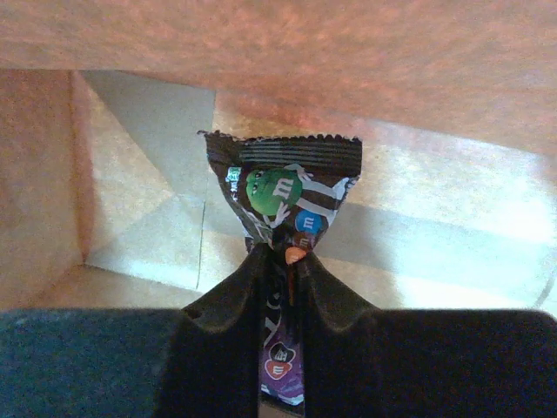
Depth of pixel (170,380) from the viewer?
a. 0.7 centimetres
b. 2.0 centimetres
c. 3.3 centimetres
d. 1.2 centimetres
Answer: c.
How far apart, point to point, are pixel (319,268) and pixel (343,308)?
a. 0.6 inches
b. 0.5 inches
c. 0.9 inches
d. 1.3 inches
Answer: d.
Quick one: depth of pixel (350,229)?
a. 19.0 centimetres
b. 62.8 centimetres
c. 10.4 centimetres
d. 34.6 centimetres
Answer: a.
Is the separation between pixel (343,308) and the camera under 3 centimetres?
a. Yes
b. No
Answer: b.
